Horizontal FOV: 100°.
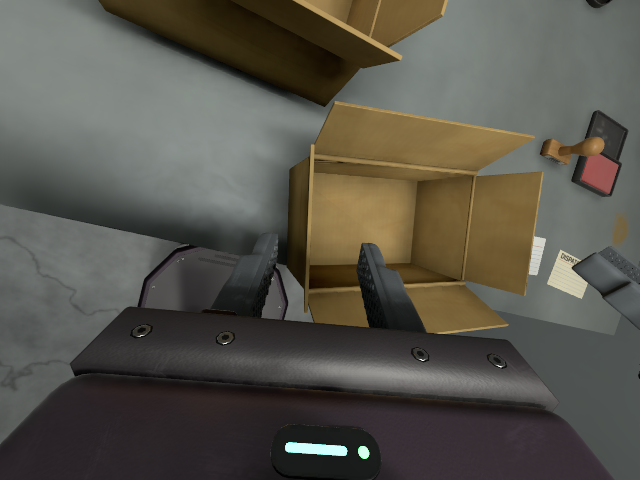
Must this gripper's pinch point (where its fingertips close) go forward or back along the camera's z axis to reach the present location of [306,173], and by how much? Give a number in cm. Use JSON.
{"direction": "forward", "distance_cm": 11.2}

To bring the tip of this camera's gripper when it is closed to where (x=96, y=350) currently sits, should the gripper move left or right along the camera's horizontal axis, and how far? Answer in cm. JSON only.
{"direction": "left", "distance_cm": 5.0}

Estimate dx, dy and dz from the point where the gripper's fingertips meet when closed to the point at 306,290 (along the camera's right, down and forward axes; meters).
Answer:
(-0.010, 0.032, 0.046)

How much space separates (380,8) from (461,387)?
31.4 cm

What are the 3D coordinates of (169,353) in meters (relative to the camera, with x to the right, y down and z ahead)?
(-0.035, 0.026, 0.062)

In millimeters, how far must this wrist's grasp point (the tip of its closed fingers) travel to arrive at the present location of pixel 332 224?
232

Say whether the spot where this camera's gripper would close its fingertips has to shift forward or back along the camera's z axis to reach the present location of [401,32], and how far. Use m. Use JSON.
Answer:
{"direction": "forward", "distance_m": 0.053}

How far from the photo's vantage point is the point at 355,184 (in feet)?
1.30

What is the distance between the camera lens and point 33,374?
1044mm

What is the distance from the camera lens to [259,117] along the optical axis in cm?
34.6

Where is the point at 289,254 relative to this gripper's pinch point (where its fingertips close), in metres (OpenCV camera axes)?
(-0.040, 0.012, 0.197)

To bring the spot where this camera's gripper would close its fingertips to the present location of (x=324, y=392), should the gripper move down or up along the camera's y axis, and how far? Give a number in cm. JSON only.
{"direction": "down", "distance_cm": 2.6}

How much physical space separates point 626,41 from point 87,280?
1.71m

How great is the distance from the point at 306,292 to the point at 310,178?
0.09m

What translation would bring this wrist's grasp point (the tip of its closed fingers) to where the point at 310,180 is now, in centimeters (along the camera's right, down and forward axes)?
(-0.6, -5.2, 3.5)

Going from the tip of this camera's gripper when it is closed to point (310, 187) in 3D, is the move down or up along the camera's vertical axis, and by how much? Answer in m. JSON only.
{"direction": "up", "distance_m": 0.047}

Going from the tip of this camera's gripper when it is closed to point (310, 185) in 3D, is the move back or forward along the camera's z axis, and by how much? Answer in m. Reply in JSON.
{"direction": "forward", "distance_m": 0.036}

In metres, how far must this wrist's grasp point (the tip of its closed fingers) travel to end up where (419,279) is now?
0.22

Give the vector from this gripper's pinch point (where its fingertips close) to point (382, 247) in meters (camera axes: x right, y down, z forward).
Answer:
(0.100, 0.004, 0.259)

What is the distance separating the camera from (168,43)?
30.7 centimetres
